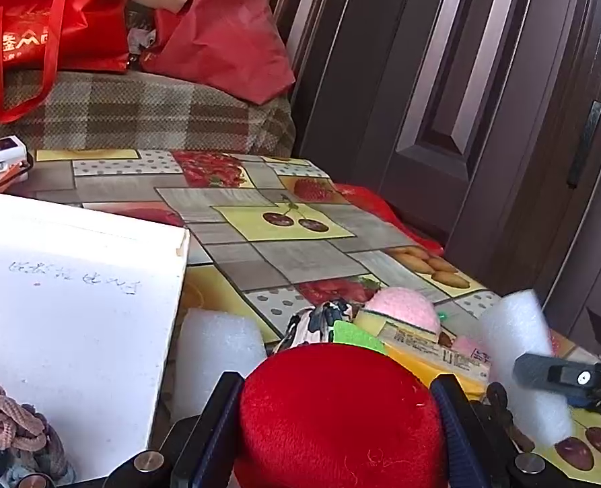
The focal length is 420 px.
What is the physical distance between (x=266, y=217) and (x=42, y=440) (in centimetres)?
40.0

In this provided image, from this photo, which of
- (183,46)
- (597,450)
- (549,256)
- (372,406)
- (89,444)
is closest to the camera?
(372,406)

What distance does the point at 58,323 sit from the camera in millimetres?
230

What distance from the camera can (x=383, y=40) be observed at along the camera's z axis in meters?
0.919

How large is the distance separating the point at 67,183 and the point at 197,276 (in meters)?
0.254

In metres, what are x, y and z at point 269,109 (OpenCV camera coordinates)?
(-0.065, -0.273, 0.811)

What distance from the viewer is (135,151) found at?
0.583m

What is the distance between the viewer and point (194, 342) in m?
0.230

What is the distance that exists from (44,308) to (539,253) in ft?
2.073

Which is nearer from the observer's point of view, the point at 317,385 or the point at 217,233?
the point at 317,385

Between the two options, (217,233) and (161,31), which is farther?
(161,31)

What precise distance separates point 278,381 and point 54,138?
0.724 meters

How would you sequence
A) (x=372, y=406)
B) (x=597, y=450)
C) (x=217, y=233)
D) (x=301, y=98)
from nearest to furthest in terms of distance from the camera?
(x=372, y=406) → (x=597, y=450) → (x=217, y=233) → (x=301, y=98)

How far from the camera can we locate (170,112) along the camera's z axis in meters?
0.733

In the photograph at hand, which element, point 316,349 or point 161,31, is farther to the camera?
point 161,31

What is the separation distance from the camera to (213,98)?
0.756 m

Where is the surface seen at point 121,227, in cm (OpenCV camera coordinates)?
(-14.3, -1.6, 31.0)

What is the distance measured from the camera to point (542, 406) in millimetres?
179

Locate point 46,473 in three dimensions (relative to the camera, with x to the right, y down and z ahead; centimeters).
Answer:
(-10.6, 8.8, 12.5)

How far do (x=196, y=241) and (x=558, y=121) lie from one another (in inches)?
21.33

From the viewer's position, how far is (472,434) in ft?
0.263

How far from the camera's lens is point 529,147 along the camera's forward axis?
679 mm

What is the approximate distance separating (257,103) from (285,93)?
7.1 cm
